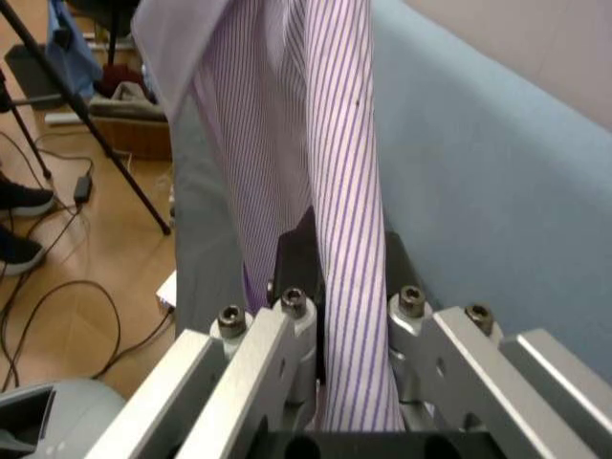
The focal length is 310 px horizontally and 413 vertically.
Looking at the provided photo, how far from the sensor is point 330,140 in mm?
114
